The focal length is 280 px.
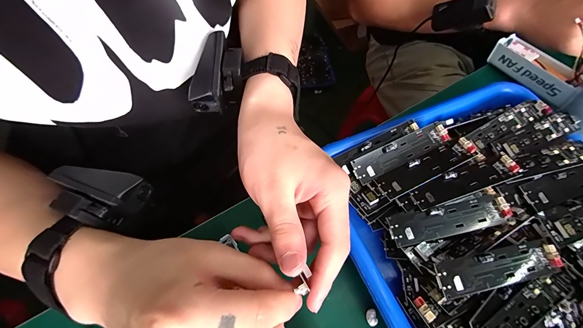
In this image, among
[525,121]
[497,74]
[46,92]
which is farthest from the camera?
[497,74]

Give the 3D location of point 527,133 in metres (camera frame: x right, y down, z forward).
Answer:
(0.221, -0.028, 0.262)

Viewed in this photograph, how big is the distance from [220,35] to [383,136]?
0.561 feet

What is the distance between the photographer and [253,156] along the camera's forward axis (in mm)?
189

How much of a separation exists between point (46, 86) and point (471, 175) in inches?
13.06

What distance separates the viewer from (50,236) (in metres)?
0.184

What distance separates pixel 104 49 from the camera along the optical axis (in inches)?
8.54

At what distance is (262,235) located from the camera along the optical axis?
207 mm

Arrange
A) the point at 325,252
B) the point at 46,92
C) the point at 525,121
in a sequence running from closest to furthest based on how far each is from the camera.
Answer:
1. the point at 325,252
2. the point at 46,92
3. the point at 525,121

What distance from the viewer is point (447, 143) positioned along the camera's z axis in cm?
25.1

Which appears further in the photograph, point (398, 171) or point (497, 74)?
point (497, 74)

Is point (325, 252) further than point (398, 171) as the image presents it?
No

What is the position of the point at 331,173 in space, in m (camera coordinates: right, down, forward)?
(0.026, 0.007, 0.184)

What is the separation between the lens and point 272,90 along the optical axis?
0.224 meters

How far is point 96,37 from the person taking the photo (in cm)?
21.1

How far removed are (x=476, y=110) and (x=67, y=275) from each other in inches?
14.83

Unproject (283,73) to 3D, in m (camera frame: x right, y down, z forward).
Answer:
(-0.007, -0.074, 0.229)

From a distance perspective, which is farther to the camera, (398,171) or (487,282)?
(398,171)

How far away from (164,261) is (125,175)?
0.085 metres

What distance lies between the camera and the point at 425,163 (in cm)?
24.5

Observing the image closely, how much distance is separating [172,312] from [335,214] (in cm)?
10.2

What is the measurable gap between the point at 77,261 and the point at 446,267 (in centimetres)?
24.4

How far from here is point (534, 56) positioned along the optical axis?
0.316 m
